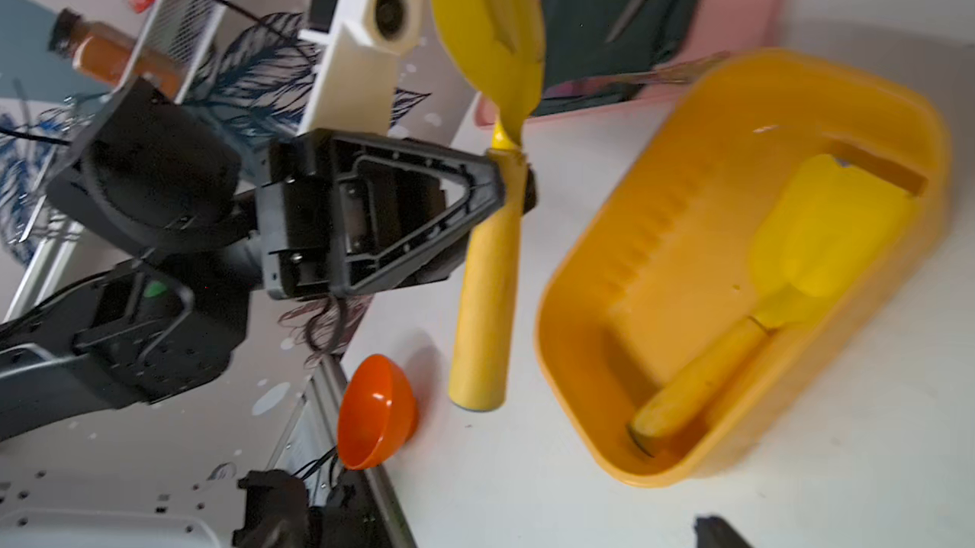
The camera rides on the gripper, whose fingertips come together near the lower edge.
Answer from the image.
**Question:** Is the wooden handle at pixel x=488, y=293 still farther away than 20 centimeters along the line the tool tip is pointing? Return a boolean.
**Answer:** false

